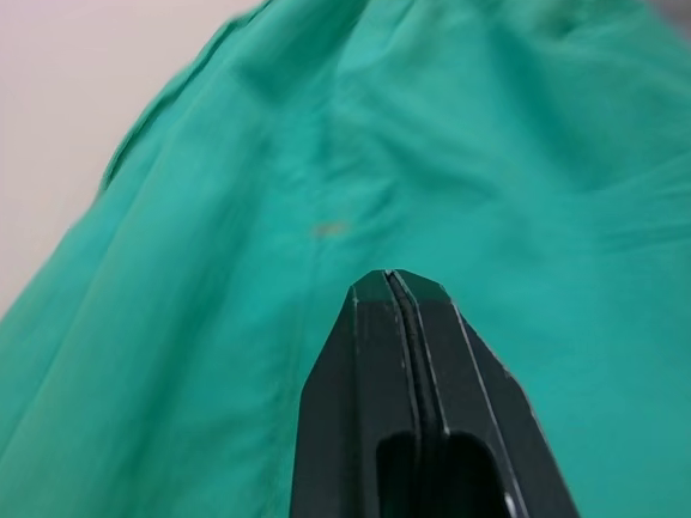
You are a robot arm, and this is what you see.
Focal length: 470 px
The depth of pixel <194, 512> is 92 millimetres.
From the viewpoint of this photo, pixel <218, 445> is 98 millimetres away.
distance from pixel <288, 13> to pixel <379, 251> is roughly 91 millimetres
